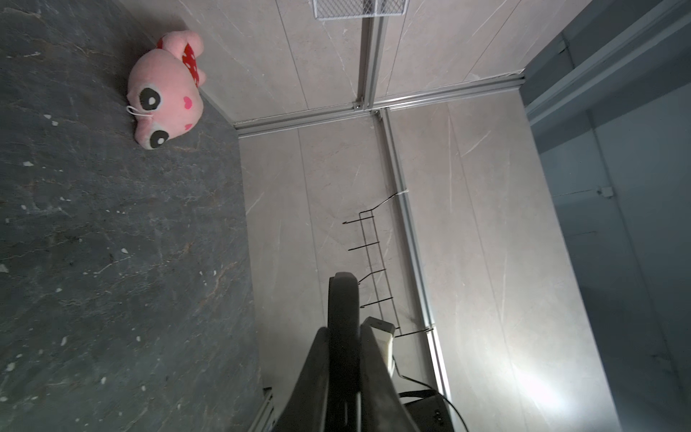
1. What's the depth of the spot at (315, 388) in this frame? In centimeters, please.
6.3 centimeters
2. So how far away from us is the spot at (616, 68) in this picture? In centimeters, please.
184.2 centimeters
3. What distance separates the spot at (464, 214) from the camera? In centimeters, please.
75.0 centimeters
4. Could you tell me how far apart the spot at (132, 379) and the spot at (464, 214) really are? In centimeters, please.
79.3 centimeters
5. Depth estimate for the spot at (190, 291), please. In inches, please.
16.4 inches
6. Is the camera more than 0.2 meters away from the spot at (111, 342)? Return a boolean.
True
